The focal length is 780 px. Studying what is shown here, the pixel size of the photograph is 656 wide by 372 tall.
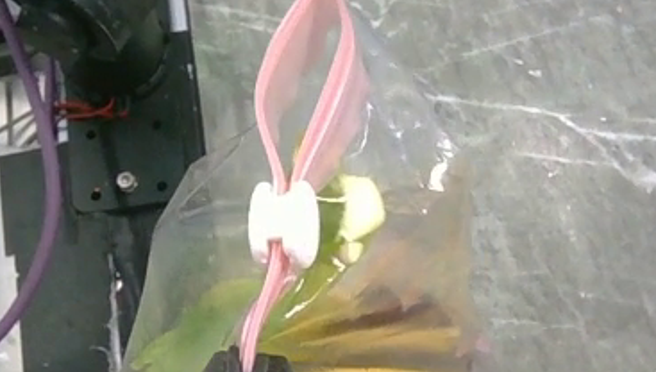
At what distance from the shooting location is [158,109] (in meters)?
0.476

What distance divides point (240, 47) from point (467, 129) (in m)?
0.153

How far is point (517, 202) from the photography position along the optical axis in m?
0.471

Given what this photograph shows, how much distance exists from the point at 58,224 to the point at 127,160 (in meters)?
0.058

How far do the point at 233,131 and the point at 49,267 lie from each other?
13.8cm

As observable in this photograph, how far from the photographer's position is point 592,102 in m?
0.496

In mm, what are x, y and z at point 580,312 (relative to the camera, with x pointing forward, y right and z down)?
(448, 144, 73)

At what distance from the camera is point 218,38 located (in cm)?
50.9

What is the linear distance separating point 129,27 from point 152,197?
11.2cm

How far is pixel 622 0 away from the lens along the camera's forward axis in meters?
0.522

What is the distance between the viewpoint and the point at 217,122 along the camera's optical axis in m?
0.487

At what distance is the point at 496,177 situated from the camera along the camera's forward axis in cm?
47.7

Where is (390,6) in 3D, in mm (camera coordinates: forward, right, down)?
(519, 39, -114)

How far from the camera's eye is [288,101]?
0.159m

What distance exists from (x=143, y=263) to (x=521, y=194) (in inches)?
8.97

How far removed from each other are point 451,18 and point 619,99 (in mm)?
116

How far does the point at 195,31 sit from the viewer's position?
0.511 metres

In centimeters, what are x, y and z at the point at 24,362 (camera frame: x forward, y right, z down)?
(42.6, -17.4, 10.0)
